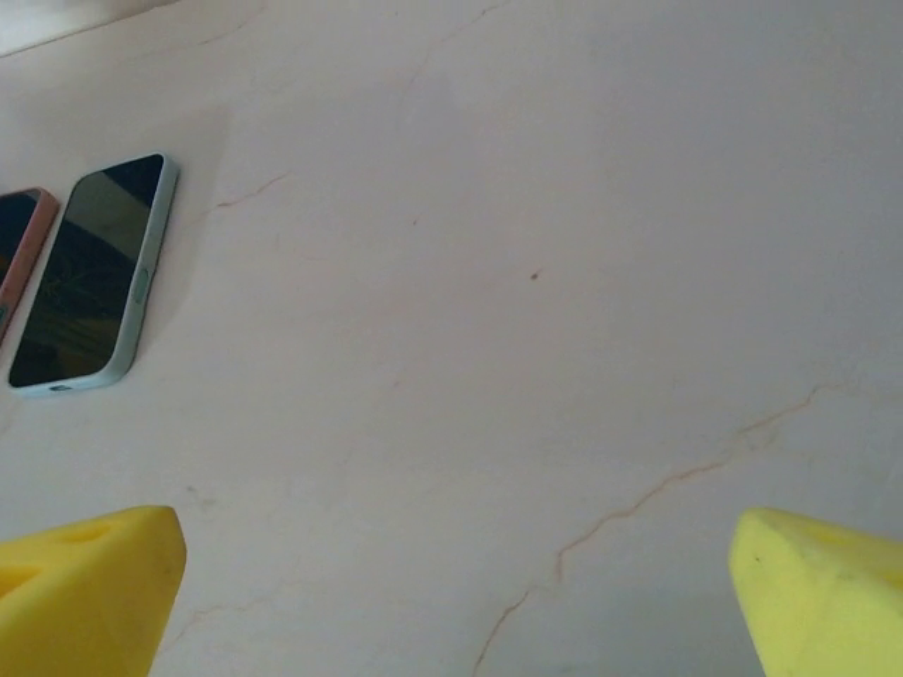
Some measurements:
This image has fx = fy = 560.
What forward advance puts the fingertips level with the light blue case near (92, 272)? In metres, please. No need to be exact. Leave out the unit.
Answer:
0.22
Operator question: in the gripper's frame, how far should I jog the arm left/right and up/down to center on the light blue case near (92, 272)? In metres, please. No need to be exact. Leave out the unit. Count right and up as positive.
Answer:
-0.20, -0.03
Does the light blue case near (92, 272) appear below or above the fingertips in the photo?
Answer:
above
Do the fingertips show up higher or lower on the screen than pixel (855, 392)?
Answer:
lower
